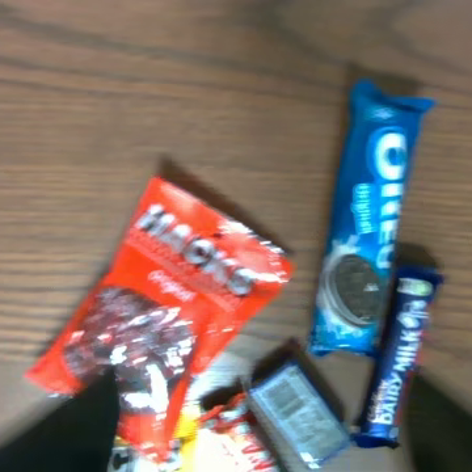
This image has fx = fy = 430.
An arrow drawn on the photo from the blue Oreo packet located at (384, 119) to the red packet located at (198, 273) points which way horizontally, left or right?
left
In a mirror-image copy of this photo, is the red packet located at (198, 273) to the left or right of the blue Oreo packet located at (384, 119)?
right
